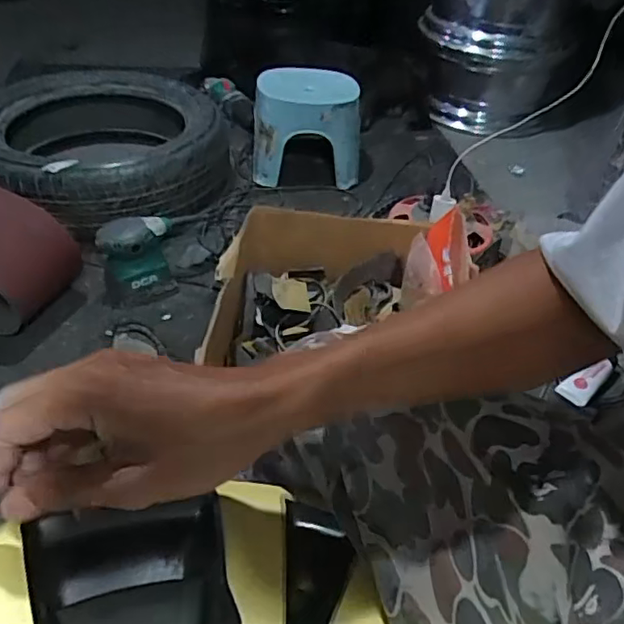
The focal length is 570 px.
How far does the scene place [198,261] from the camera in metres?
1.150

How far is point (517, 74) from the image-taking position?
157.1 centimetres

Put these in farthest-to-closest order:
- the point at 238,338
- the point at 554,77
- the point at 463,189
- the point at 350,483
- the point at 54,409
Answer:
1. the point at 554,77
2. the point at 463,189
3. the point at 238,338
4. the point at 350,483
5. the point at 54,409

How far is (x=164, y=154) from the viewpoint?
1.133 m

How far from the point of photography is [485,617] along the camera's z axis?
1.000 feet

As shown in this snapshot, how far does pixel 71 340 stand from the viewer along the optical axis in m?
1.065

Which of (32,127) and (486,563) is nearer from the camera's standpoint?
(486,563)

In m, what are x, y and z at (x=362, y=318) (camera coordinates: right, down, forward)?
(0.083, 0.010, 0.919)

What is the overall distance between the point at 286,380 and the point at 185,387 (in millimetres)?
51

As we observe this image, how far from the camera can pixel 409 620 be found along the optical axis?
0.308 metres

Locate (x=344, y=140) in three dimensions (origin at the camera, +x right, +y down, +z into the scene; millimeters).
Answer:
(76, -397, 1317)

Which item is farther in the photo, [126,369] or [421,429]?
[421,429]

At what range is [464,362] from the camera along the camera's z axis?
0.333 metres

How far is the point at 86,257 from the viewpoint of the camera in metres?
1.156

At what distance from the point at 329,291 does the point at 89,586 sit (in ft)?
2.287

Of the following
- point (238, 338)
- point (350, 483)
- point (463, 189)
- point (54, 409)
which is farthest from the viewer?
point (463, 189)

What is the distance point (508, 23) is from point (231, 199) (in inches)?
35.34

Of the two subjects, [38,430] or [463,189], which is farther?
[463,189]

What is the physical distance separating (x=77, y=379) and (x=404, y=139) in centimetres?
145.0

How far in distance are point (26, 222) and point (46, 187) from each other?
126 millimetres

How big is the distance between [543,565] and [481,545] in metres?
0.036

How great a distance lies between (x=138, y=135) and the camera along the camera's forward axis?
146.8 centimetres

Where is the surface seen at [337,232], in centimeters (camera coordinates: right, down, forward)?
(4.6, -13.7, 98.5)
